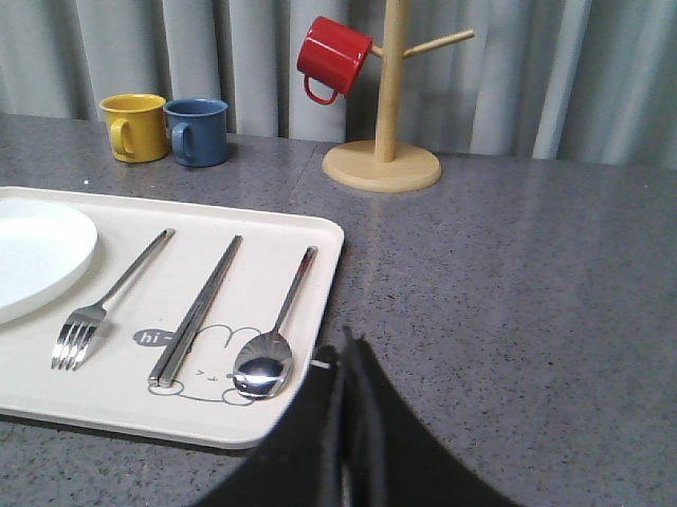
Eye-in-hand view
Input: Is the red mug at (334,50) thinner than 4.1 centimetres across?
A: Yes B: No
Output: B: No
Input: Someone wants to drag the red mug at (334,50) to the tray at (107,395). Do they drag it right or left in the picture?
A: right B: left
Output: B: left
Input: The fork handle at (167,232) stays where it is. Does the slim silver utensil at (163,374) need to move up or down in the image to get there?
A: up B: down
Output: A: up
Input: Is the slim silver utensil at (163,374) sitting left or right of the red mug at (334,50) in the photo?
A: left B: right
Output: A: left
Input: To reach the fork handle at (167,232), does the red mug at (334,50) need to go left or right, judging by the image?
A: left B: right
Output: A: left
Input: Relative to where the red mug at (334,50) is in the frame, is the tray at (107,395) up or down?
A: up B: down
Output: B: down
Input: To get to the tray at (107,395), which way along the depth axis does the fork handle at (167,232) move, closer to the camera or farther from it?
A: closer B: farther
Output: A: closer
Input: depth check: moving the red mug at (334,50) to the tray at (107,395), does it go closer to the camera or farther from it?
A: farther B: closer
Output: B: closer
